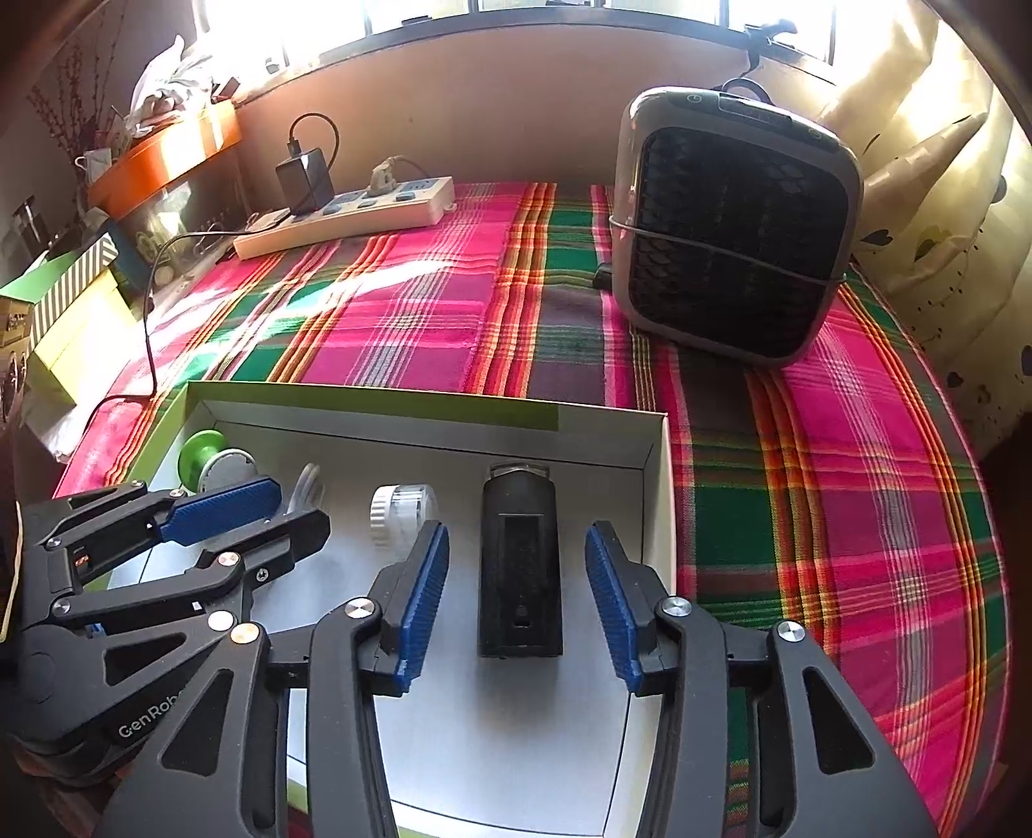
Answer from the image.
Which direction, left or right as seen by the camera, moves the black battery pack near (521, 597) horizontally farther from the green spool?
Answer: right
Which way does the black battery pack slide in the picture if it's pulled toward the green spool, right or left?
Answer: left
